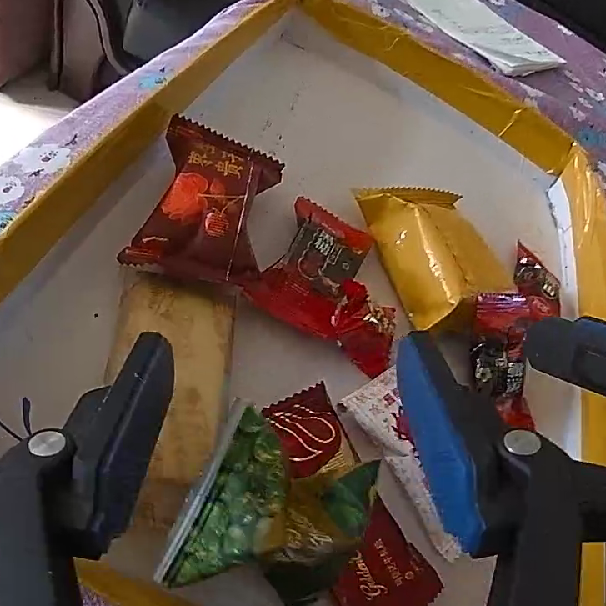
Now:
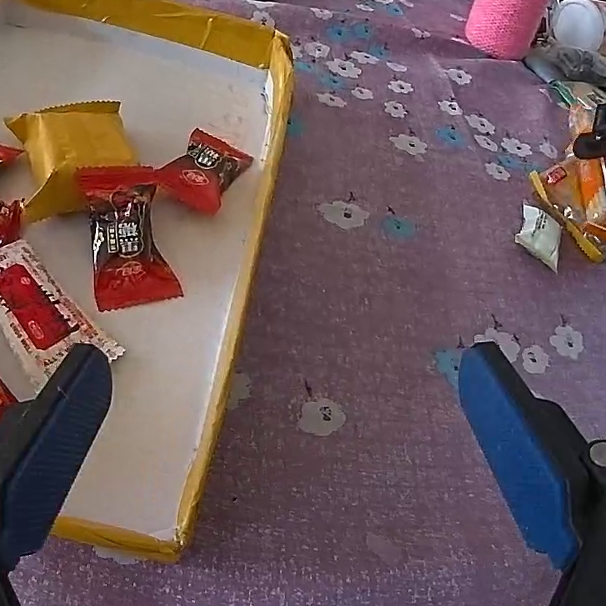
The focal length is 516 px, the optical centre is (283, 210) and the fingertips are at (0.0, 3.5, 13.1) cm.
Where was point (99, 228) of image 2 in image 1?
[484, 362]
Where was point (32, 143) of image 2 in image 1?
[393, 235]
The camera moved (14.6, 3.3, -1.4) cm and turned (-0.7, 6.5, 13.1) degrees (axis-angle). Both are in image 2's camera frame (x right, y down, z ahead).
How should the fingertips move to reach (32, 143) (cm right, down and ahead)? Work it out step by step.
Same point in image 1: (393, 235)
Lens distortion: too large to triangulate
Depth by eye ≈ 22.5 cm
Right of the camera ≈ -12.0 cm
Down from the camera ≈ -3.2 cm
Offset = (right, down, depth) − fingertips = (-12.0, -3.2, 22.5) − (0.0, 3.5, 13.1) = (-12.0, -6.7, 9.4) cm
Would the fingertips close on that exact spot? no
